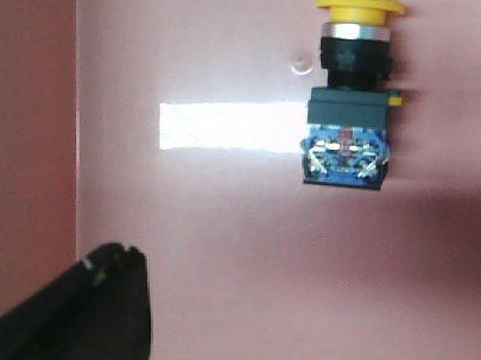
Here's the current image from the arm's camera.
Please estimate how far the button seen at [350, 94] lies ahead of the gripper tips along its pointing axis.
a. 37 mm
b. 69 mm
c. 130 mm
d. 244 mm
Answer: c. 130 mm
